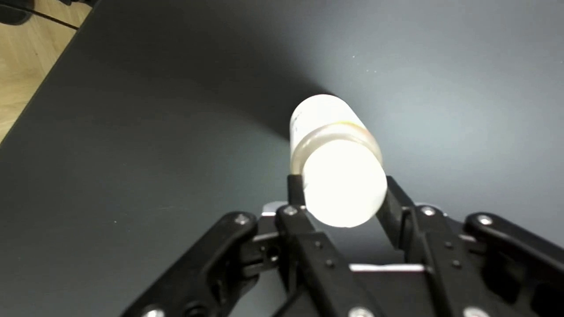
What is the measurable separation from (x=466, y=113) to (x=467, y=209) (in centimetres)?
9.0

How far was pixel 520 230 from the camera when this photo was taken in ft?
0.373

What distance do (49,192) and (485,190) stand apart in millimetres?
386

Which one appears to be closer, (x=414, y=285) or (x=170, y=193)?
(x=414, y=285)

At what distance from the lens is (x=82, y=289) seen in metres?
0.332

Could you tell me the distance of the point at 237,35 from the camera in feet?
0.784

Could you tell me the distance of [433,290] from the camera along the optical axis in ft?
0.277

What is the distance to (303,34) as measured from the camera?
237mm

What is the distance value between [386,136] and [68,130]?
26.3 centimetres

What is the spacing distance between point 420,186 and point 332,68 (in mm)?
130

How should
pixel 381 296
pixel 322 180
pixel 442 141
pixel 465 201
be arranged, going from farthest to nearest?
1. pixel 465 201
2. pixel 442 141
3. pixel 322 180
4. pixel 381 296

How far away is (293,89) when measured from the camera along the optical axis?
25.3 cm

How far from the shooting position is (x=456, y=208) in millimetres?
289

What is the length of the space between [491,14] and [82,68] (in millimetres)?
305

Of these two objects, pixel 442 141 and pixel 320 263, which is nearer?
pixel 320 263

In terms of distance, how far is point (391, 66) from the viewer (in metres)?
0.245

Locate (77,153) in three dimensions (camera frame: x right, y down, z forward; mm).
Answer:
(-176, -5, 276)

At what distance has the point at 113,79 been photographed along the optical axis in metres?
0.252

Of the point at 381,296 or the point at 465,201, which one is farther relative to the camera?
the point at 465,201

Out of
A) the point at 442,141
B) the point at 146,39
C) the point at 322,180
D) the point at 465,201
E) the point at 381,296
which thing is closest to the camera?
the point at 381,296

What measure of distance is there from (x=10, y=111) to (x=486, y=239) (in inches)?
56.95

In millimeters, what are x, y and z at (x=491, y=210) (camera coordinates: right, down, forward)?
(186, 45, 289)

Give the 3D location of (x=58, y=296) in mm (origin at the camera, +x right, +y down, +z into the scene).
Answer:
(-234, 142, 336)
